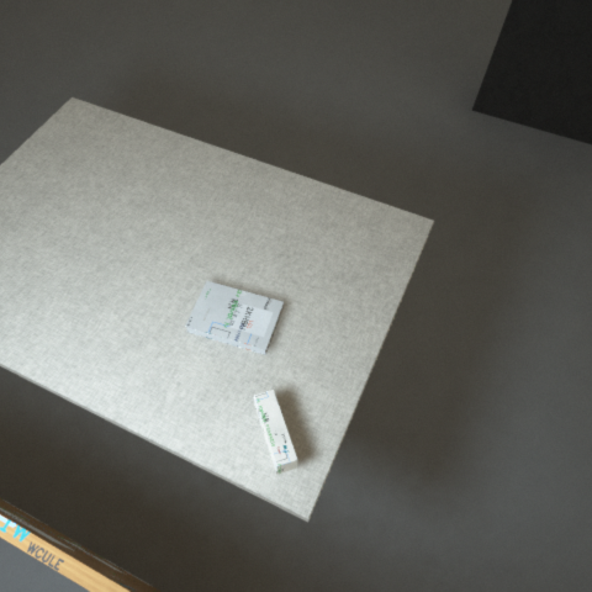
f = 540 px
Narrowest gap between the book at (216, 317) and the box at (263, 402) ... 9.7 centimetres
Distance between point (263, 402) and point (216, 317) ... 22.3 centimetres
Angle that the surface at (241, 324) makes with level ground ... 0 deg
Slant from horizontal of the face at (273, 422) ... 0 deg
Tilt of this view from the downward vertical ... 33 deg
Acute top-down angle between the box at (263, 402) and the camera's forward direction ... 22 deg
